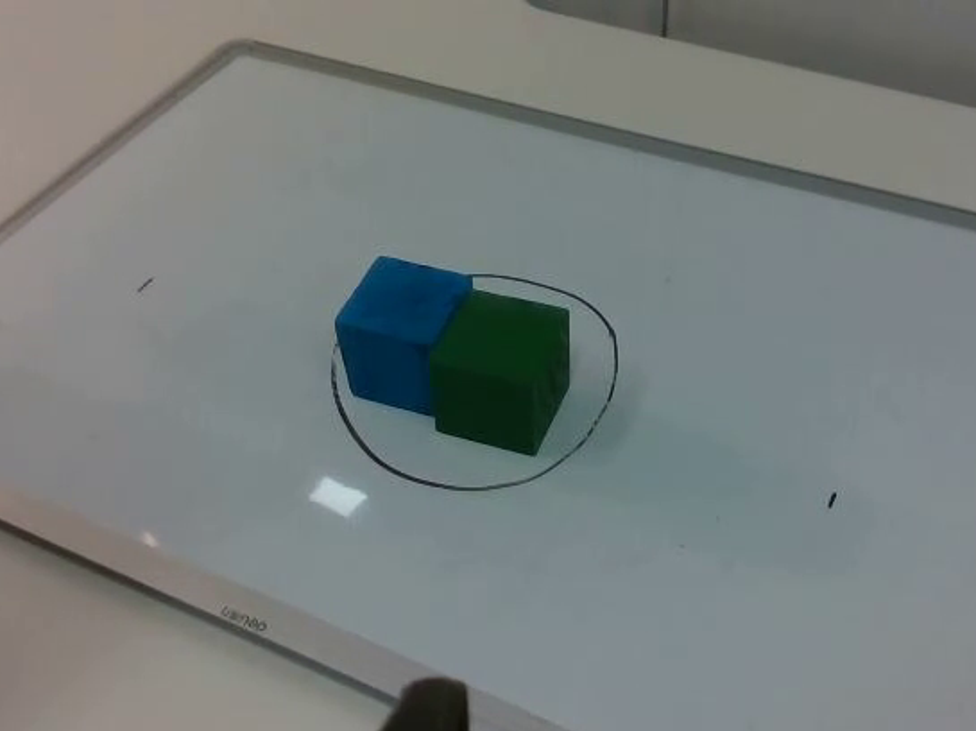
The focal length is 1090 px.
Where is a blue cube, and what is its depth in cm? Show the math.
Location: (394, 318)
Endpoints: (373, 400), (416, 263)
Size in pixels = sqrt((416 - 373)^2 + (400 - 263)^2) = 144 px
Real size: about 6.7 cm
Depth = focal length * real size / size in pixels = 1090 * 6.7 / 144 = 50.7 cm
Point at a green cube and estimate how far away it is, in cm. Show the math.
Location: (502, 357)
Endpoints: (483, 442), (516, 298)
Size in pixels = sqrt((516 - 483)^2 + (442 - 298)^2) = 148 px
Real size: about 6.6 cm
Depth = focal length * real size / size in pixels = 1090 * 6.6 / 148 = 48.6 cm
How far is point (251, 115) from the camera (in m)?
0.698
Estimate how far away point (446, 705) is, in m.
0.109
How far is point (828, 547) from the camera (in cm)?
45.4
